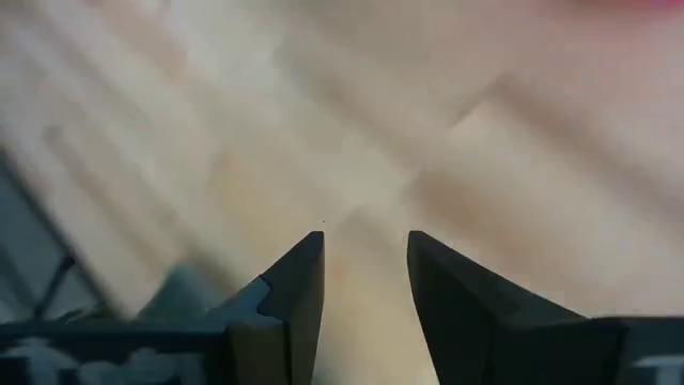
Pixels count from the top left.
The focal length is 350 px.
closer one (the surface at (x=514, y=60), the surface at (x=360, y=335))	The surface at (x=514, y=60)
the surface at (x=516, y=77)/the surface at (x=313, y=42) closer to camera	The surface at (x=516, y=77)
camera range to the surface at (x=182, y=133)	33.1 cm
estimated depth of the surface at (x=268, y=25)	28.8 cm
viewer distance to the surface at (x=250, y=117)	29.9 cm
